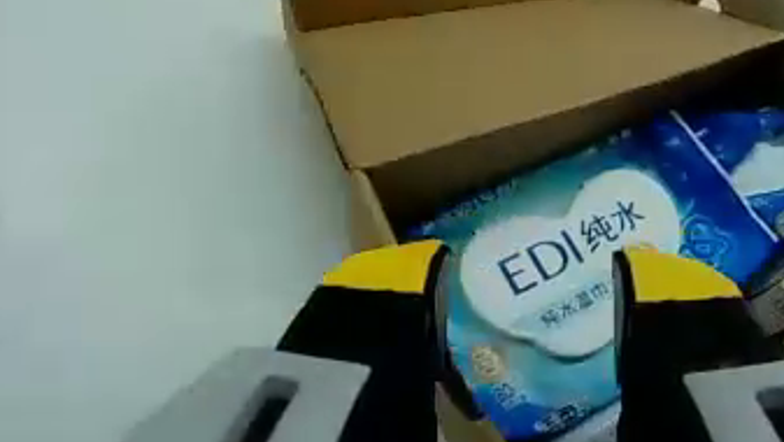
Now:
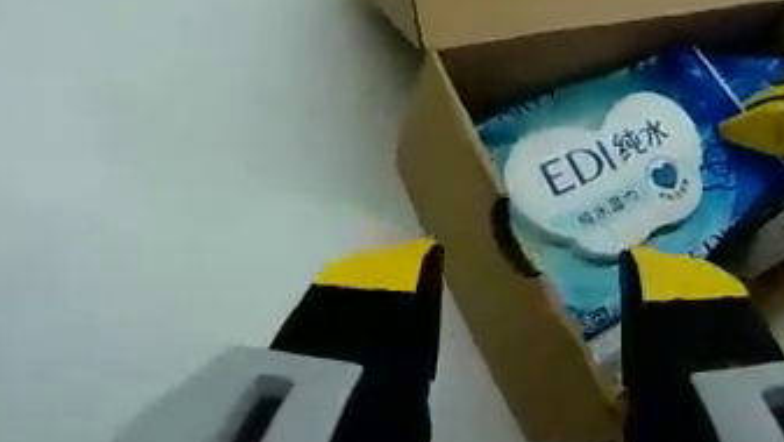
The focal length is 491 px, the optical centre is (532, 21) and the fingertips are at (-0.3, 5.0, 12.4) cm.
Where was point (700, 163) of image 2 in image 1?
[680, 244]
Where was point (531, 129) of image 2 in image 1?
[488, 222]
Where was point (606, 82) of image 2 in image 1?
[571, 163]
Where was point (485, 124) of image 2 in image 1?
[436, 221]
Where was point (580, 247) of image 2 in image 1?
[544, 347]
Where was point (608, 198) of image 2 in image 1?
[574, 294]
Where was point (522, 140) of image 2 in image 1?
[478, 235]
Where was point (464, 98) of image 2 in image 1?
[392, 211]
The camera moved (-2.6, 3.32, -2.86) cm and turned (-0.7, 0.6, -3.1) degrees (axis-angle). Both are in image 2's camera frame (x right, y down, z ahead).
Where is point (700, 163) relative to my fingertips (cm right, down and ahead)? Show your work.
Match in image 1: (680, 244)
Lens distortion: too large to triangulate
Estimated depth ≈ 24.4 cm
Right of the camera ≈ 9.0 cm
Down from the camera ≈ 7.6 cm
Offset = (right, down, depth) − fingertips = (9.0, 7.6, 24.4) − (-0.3, 5.0, 12.4) = (9.3, 2.6, 12.0) cm
Is that point where the fingertips would close? no
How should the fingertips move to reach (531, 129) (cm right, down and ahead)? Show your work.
Match in image 1: (488, 222)
Lens distortion: too large to triangulate
Estimated depth ≈ 23.3 cm
Right of the camera = (x − centre x) × depth ÷ focal length = (531 − 532) × 23.3 ÷ 491 = 0.0 cm
Down from the camera = (y − centre y) × depth ÷ focal length = (129 − 21) × 23.3 ÷ 491 = 5.1 cm
Offset = (right, down, depth) − fingertips = (0.0, 5.1, 23.3) − (-0.3, 5.0, 12.4) = (0.3, 0.1, 10.9) cm
Is that point where the fingertips would close? no
